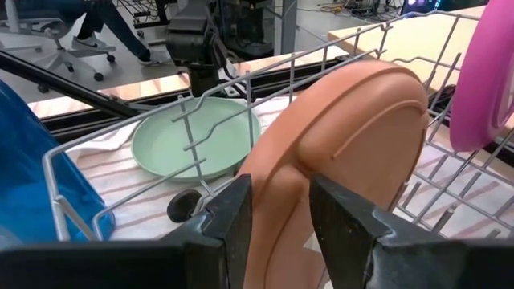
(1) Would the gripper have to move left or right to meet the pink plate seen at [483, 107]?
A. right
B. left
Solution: A.
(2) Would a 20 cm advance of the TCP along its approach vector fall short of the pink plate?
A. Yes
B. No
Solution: B.
